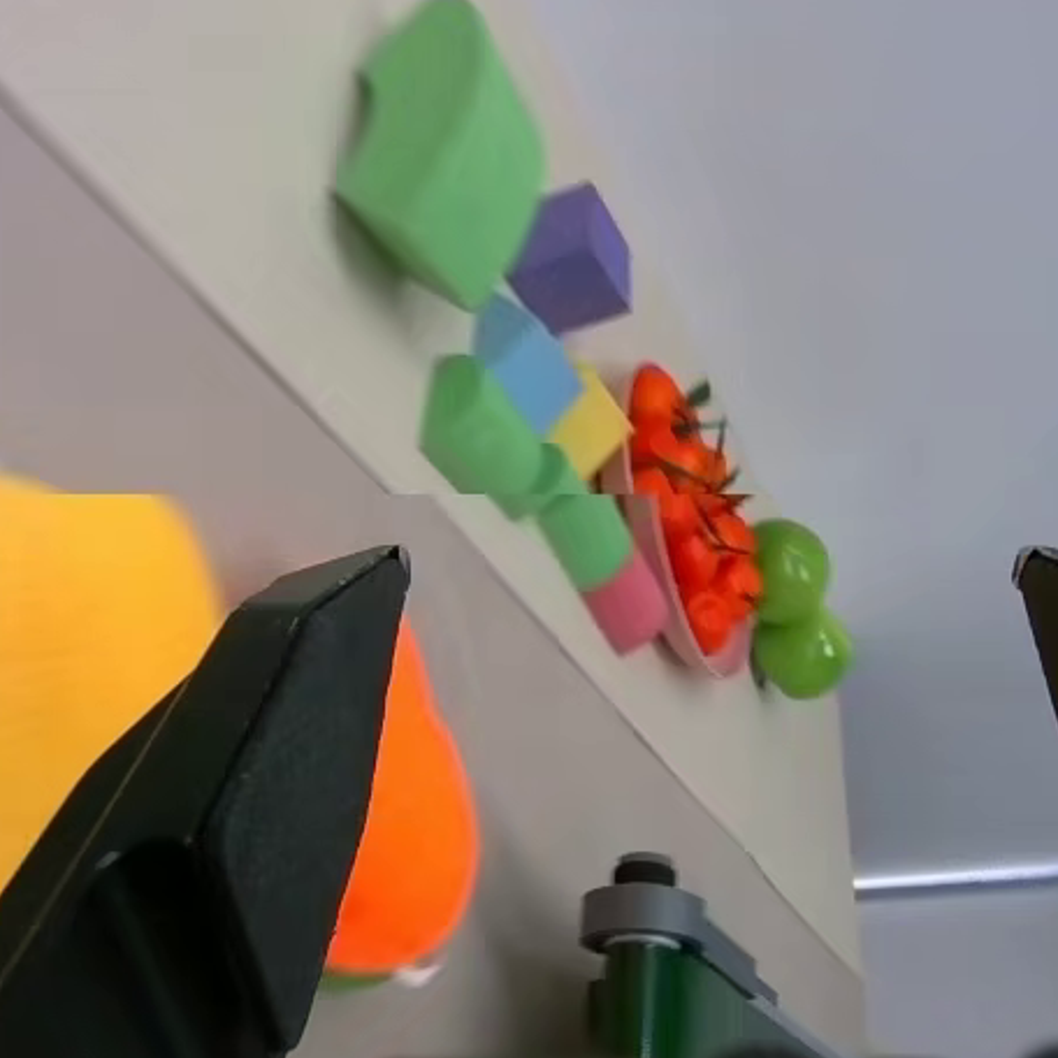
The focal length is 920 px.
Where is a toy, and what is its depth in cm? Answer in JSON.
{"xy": [439, 175], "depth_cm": 30.2}
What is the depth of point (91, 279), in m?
0.215
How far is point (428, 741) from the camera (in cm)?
22.1
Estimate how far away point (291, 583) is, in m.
0.087
